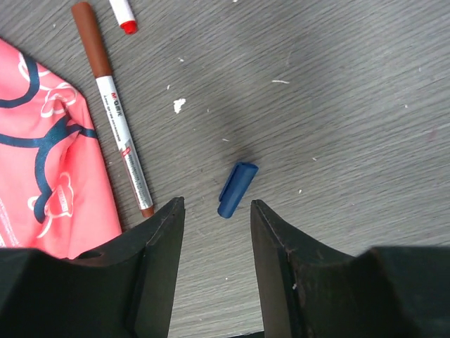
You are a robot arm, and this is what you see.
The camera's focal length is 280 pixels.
Assess: is the blue pen cap at (244, 172) too wide for a finger spread of 2.9 centimeters?
a: No
b: Yes
Answer: a
What displacement of the pink cloth at (58, 210), in camera-frame left/right, up/down and forward/back, would make it coincide with the blue pen cap at (244, 172)?
a: 13.2 centimeters to the right; 2.8 centimeters up; 2.4 centimeters back
b: 13.2 centimeters to the left; 2.8 centimeters up; 2.4 centimeters back
c: 13.2 centimeters to the left; 2.8 centimeters down; 2.4 centimeters back
d: 13.2 centimeters to the right; 2.8 centimeters down; 2.4 centimeters back
Answer: a
